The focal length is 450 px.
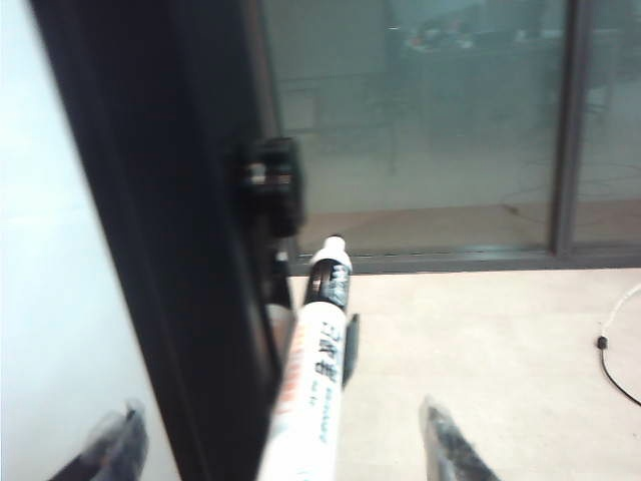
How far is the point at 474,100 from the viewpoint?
5.310ft

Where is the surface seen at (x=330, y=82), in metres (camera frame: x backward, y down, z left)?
(-1.640, -0.562, -0.014)

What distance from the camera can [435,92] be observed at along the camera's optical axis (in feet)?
5.313

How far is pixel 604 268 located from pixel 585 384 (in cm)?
71.4

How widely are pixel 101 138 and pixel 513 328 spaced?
161.3 cm

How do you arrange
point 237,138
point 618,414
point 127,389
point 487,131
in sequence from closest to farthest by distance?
1. point 237,138
2. point 127,389
3. point 618,414
4. point 487,131

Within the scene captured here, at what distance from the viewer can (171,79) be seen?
76mm

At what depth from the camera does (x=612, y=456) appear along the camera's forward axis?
104.7 centimetres

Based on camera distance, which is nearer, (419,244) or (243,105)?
(243,105)

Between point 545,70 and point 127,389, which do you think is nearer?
point 127,389

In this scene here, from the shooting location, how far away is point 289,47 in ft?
5.259

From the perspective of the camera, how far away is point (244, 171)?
0.089 m

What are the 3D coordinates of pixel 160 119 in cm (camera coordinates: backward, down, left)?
(-7.9, -2.1, 2.9)

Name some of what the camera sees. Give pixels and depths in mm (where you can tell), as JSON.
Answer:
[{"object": "glass wall", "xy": [431, 111]}, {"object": "black clip", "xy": [271, 184], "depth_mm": 91}, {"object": "small black shelf", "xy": [350, 353]}, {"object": "pen", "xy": [323, 372], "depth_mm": 107}]

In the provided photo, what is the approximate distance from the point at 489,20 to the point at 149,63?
1687mm

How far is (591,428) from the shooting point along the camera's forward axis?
1.127 meters

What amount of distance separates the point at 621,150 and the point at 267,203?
188.0 cm

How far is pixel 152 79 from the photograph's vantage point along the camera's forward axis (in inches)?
3.00
